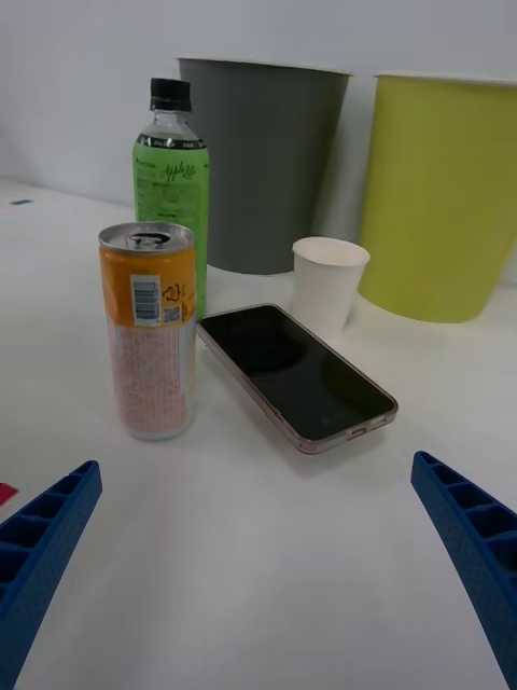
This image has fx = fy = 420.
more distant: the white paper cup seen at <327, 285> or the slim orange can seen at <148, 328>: white paper cup
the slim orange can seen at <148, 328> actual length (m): 0.138
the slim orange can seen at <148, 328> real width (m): 0.050
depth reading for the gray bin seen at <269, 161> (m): 0.461
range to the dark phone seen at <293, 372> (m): 0.298
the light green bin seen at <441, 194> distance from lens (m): 0.397
